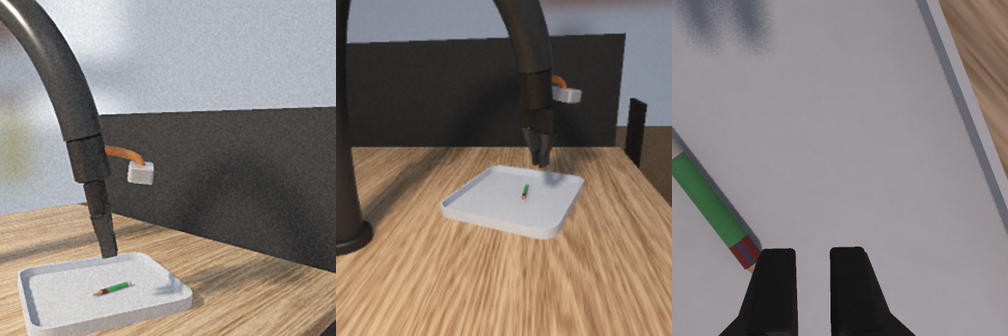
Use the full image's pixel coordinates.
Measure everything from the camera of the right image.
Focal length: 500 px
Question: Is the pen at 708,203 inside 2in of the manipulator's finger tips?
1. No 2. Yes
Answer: 1

